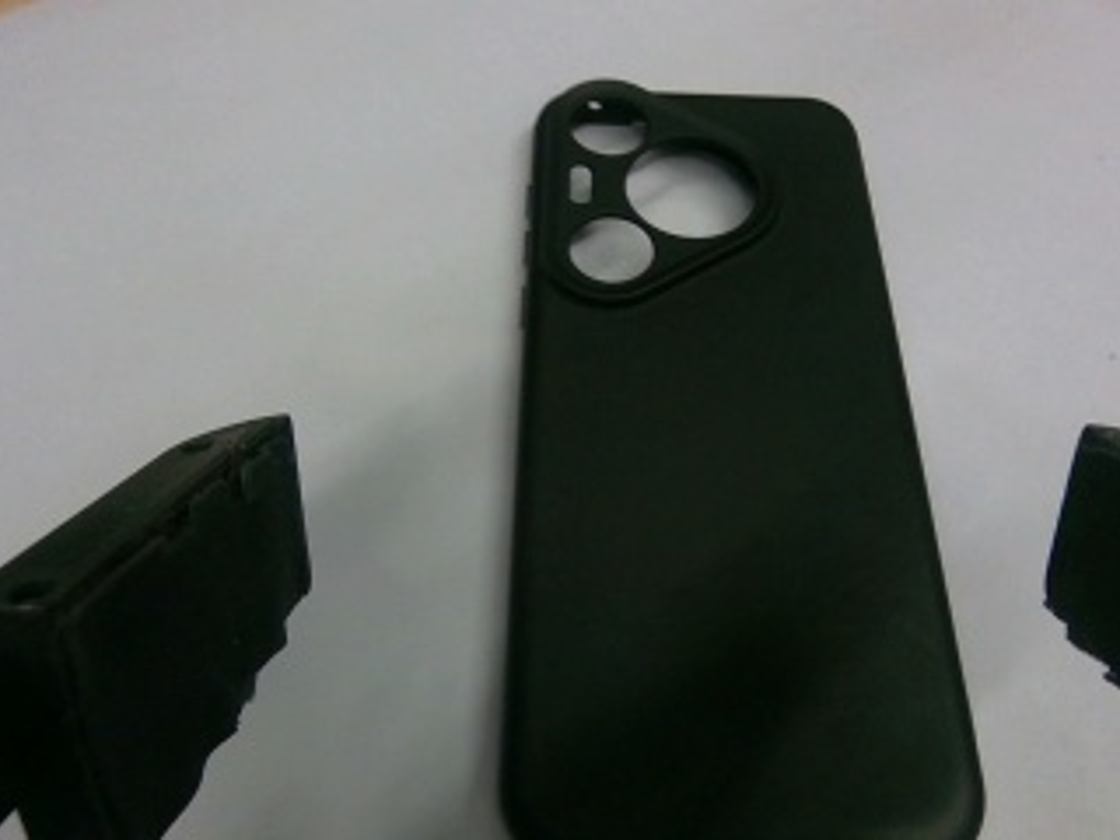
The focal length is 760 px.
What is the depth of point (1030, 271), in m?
0.17
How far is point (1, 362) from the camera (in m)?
0.15
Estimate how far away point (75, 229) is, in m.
0.17
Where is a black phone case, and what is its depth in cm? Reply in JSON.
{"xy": [736, 694], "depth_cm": 12.3}
